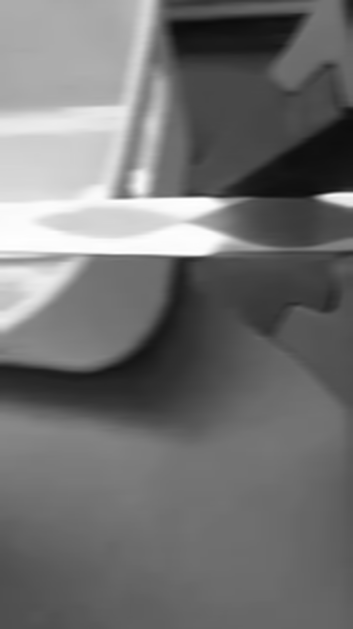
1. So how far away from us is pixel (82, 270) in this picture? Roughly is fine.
Roughly 206 millimetres.
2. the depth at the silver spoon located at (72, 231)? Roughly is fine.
Estimated at 94 millimetres.
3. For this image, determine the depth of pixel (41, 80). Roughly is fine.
Approximately 351 millimetres.
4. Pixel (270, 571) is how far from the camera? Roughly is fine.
Maybe 268 millimetres.
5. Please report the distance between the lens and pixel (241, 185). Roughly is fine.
Pixel (241, 185) sits about 86 millimetres away.
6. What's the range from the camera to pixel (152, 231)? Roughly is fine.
94 millimetres or so.
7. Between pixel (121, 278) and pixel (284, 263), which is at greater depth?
I think pixel (121, 278).
